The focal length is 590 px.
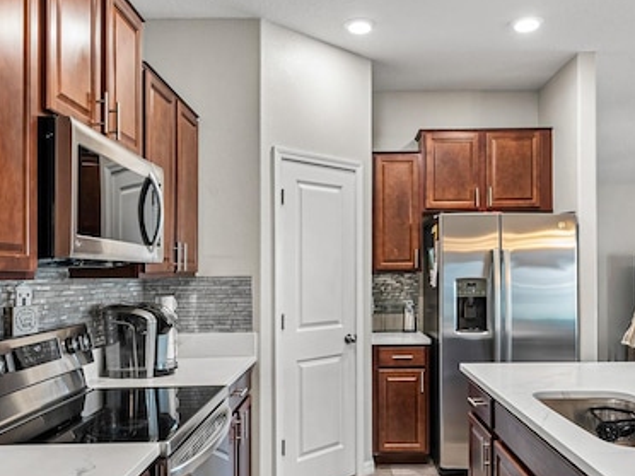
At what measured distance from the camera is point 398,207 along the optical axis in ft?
14.8

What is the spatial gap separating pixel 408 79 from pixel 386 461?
280cm

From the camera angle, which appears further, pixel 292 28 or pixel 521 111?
pixel 521 111

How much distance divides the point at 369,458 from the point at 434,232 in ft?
5.26

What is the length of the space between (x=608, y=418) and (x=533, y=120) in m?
3.17

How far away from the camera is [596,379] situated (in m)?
2.34

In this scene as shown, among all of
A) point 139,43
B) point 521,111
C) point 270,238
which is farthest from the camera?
point 521,111

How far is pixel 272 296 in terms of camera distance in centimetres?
339

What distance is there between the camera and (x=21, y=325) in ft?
6.49

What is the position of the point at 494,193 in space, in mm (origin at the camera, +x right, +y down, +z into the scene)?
(1298, -319, 4398)

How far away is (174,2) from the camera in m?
3.32

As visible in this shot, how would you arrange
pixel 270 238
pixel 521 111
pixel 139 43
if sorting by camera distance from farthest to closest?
1. pixel 521 111
2. pixel 270 238
3. pixel 139 43

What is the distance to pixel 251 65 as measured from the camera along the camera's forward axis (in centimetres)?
348

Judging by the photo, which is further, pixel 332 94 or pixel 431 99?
pixel 431 99

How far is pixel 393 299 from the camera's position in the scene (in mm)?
4863

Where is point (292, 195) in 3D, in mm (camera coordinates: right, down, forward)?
(-146, -247, 3527)

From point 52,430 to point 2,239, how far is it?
0.66m

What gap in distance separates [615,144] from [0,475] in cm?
619

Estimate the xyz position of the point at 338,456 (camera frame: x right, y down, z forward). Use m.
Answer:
(0.14, 1.40, 3.71)

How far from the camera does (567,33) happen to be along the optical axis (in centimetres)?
366

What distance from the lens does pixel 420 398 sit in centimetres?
410

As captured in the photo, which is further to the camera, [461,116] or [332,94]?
[461,116]

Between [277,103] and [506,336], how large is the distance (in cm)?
207
